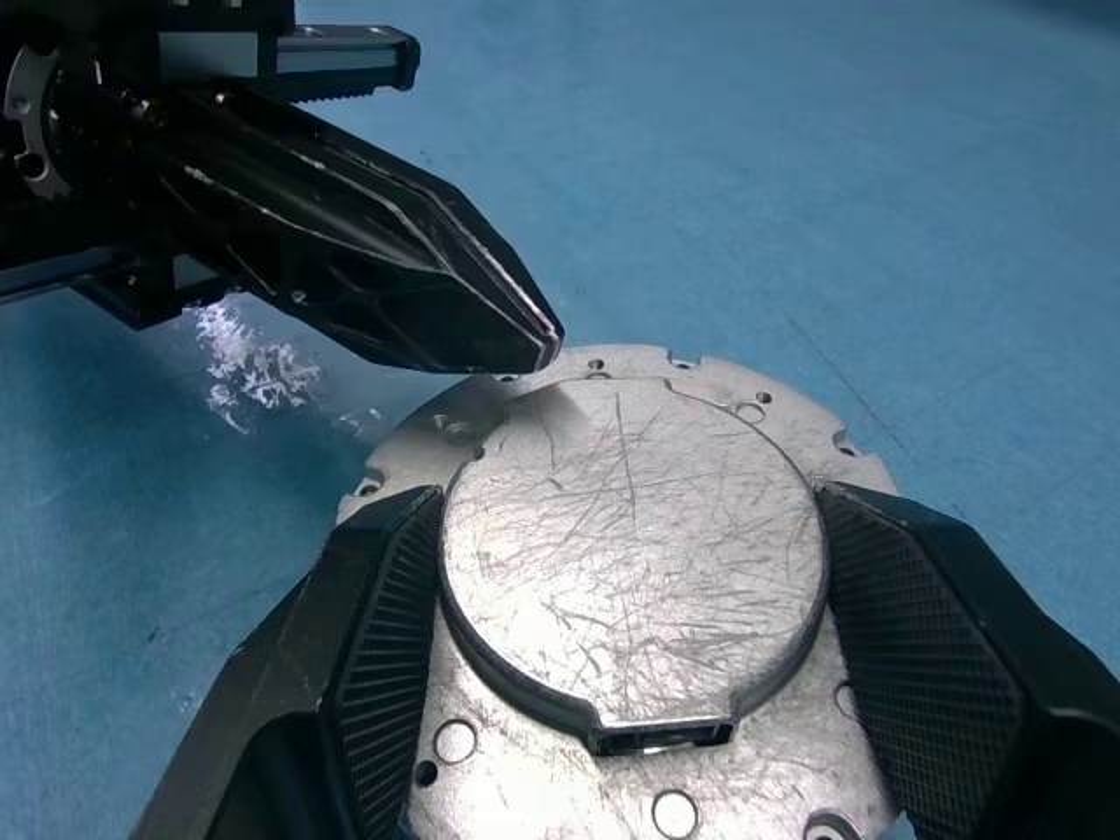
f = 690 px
Input: gripper aperture needed for the scratched round grey metal lid at <636, 541>, in inches? Roughly is fine. Just the number.
Output: 2
Input: Checking: how far is the scratched round grey metal lid at <636, 541> from my camera right now, in inches? Roughly is fine. Just the number.
Output: 4
